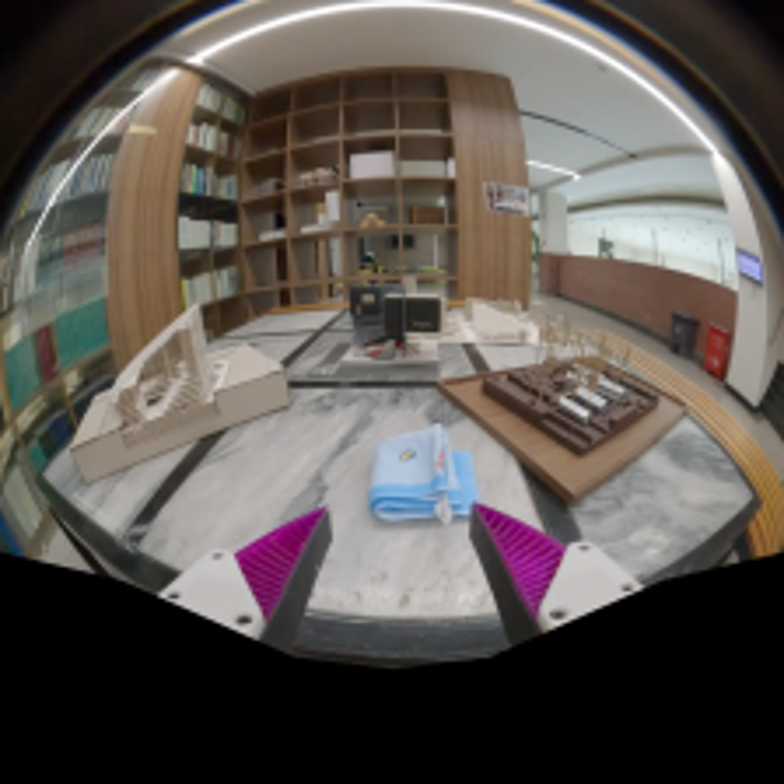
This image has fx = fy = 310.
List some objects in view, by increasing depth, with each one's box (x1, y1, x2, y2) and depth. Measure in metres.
1. folded blue towel: [371, 424, 480, 522]; 0.375 m
2. white architectural model: [70, 304, 287, 483]; 0.488 m
3. brown architectural model: [483, 357, 658, 455]; 0.523 m
4. black box: [385, 294, 444, 340]; 0.818 m
5. white architectural model: [466, 298, 539, 343]; 1.217 m
6. wooden bookshelf: [178, 80, 248, 340]; 2.056 m
7. white box: [350, 150, 396, 178]; 2.392 m
8. white box: [399, 161, 448, 178]; 4.303 m

